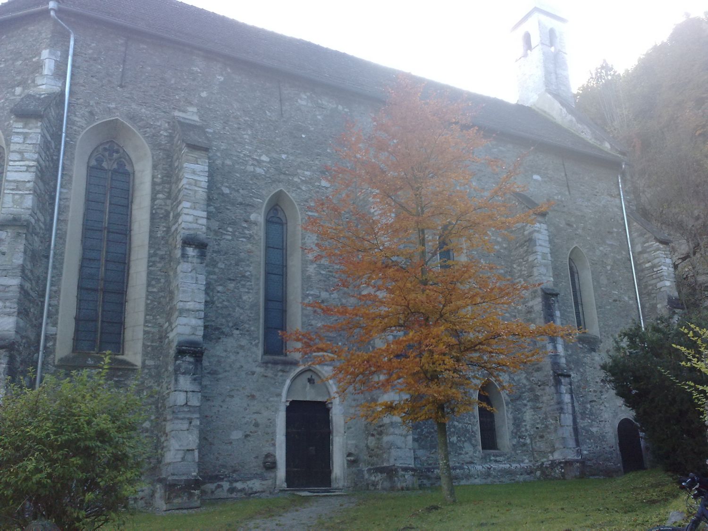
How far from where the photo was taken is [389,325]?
11570 millimetres

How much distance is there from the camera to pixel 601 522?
935 centimetres

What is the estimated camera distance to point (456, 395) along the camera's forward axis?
11.1 metres

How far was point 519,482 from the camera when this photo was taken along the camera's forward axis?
1675 centimetres

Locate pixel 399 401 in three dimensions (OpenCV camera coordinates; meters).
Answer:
(0.86, 2.58, 12.29)

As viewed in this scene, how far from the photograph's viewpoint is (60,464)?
786cm

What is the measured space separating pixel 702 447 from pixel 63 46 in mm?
15846

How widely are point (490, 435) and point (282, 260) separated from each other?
7369 millimetres

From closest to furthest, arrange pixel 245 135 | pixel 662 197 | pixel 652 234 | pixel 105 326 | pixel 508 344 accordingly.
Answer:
pixel 508 344, pixel 105 326, pixel 245 135, pixel 652 234, pixel 662 197

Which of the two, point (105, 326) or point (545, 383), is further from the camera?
point (545, 383)

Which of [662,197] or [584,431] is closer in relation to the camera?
[584,431]

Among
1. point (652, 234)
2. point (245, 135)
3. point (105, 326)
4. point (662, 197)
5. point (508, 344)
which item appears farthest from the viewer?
point (662, 197)

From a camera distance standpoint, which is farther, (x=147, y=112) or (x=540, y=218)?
(x=540, y=218)

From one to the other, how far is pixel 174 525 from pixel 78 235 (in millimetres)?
6708

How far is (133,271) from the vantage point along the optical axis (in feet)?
47.3

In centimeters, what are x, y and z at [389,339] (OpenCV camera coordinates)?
(80, 166, 1455)

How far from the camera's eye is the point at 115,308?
14164 mm

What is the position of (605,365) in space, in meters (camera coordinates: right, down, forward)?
(5.83, 2.32, 15.00)

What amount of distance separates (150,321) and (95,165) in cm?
394

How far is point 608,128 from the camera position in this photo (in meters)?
32.7

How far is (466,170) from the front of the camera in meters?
12.8

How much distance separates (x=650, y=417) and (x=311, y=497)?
7.11 metres

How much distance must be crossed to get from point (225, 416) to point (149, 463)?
1.84m
